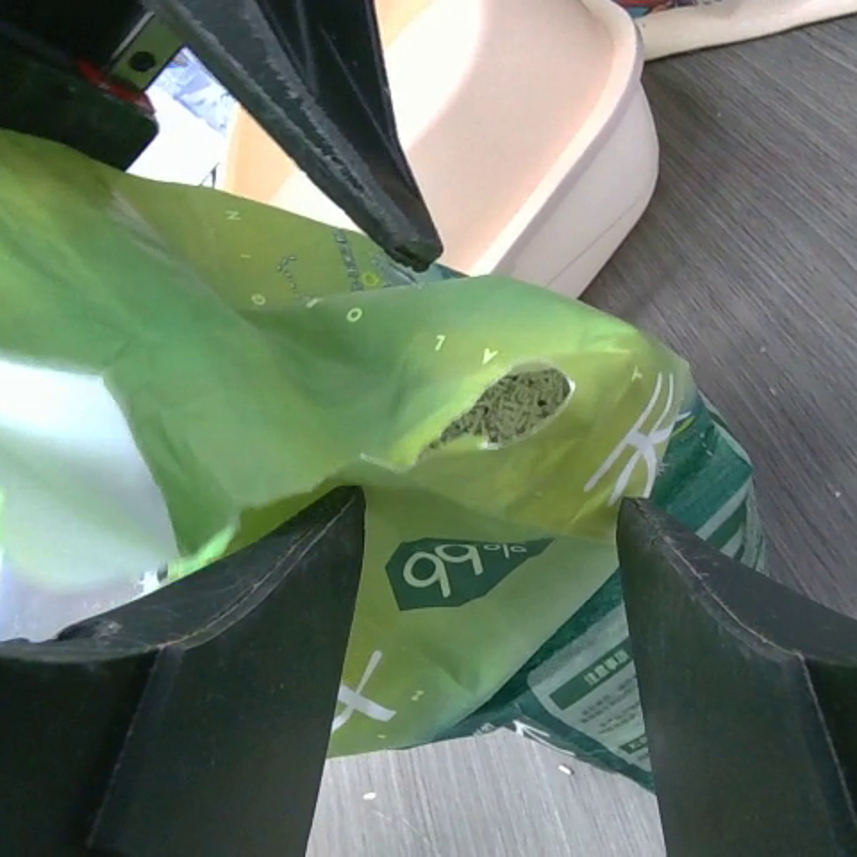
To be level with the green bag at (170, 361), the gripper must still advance 0.7 centimetres.
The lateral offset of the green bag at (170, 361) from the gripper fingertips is 5.7 centimetres left.
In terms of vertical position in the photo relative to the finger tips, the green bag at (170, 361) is further up.
